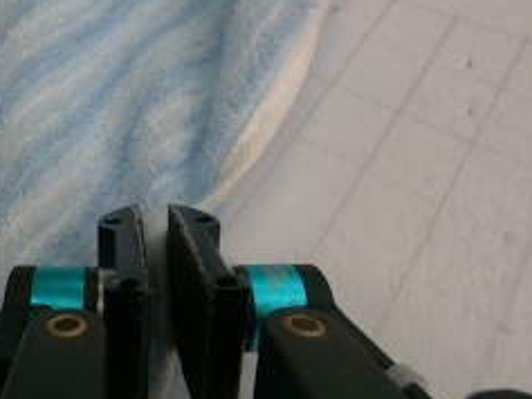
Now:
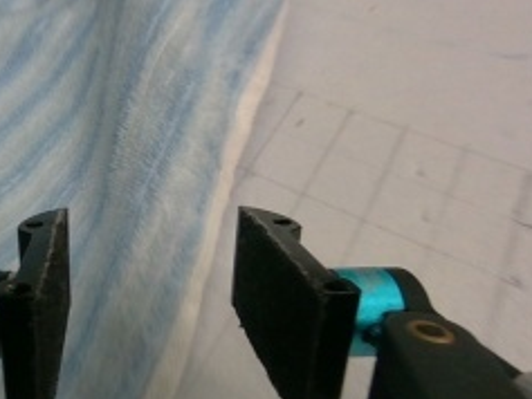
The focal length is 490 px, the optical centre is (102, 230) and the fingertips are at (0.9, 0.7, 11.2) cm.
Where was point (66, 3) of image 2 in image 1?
out of view
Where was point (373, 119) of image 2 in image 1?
[419, 6]
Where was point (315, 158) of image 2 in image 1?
[350, 47]
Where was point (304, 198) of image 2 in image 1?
[333, 86]
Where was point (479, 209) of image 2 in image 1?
out of view
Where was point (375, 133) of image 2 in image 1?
[421, 21]
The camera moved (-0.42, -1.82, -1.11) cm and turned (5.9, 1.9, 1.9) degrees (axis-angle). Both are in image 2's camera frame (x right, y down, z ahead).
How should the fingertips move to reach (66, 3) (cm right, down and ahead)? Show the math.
Same point in image 1: out of view, so can't triangulate
Depth ~ 23.0 cm
Right of the camera = (x - centre x) * depth / focal length = (66 - 102) * 23.0 / 490 = -1.7 cm
Down from the camera = (y - centre y) * depth / focal length = (3 - 230) * 23.0 / 490 = -10.7 cm
From the fingertips = (right, down, depth) - fingertips = (-1.7, -10.7, 23.0) - (0.9, 0.7, 11.2) = (-2.6, -11.4, 11.8) cm
Between the fingers? no
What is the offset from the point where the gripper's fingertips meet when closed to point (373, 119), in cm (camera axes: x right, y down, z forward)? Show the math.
Same point in image 1: (419, 6)
Lens distortion: small
With the camera's turn undone = (419, 6) rotated by (-5.9, -1.9, -1.9) degrees = (378, 59)
Disparity in y = 59 - 119 = -60 px
Pixels from centre = 59 - 230 = -171 px
Depth = (focal length * move down - pixels from centre * move ahead) / disparity = (490 * (-1.82) - (-171) * (-1.11)) / (-60) = (-891.8 - 189.81) / (-60) = -1081.61 / (-60) = 18.0 cm
Right of the camera = (x - centre x) * depth / focal length = (373 - 102) * 18.0 / 490 = 10.0 cm
Down from the camera = (y - centre y) * depth / focal length = (119 - 230) * 18.0 / 490 = -4.1 cm
From the fingertips = (right, down, depth) - fingertips = (10.0, -4.1, 18.0) - (0.9, 0.7, 11.2) = (9.1, -4.8, 6.8) cm
Between the fingers? no
